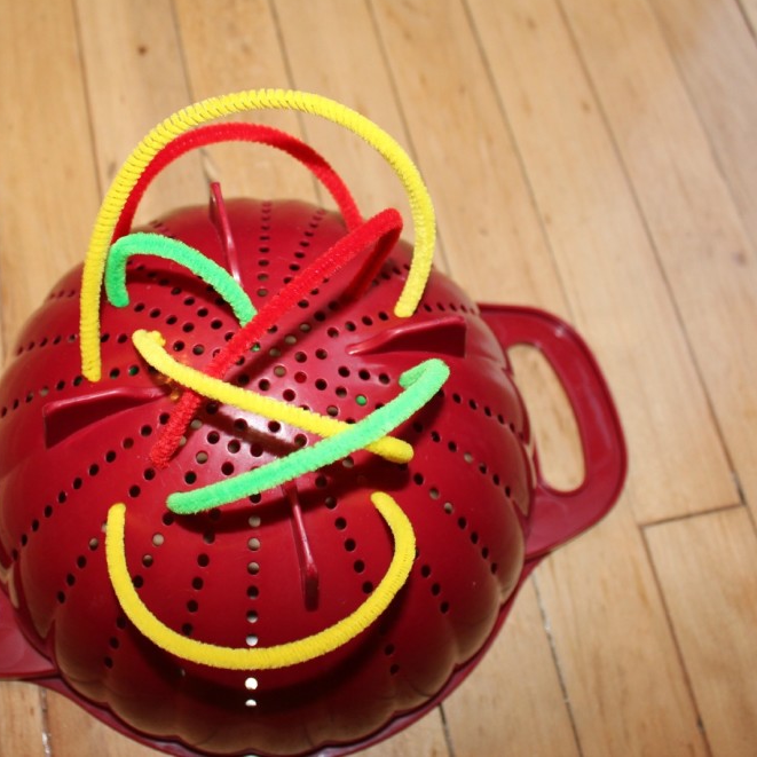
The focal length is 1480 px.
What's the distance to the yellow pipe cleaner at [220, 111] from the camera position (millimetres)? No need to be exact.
Around 519 millimeters.
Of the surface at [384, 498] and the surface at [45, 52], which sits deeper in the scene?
The surface at [45, 52] is further.
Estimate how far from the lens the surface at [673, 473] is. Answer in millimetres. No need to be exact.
It's 711 millimeters away.
